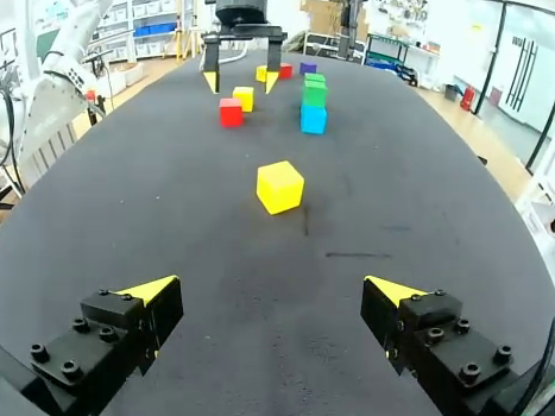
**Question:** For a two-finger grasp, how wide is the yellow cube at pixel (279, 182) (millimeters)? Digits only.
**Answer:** 43

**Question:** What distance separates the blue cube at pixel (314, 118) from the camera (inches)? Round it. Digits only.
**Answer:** 13

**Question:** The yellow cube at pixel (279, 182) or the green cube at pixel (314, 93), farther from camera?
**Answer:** green cube

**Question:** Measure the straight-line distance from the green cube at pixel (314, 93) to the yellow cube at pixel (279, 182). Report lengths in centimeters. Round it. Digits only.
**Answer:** 17

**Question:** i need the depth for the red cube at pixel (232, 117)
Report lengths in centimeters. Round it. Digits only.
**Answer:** 33

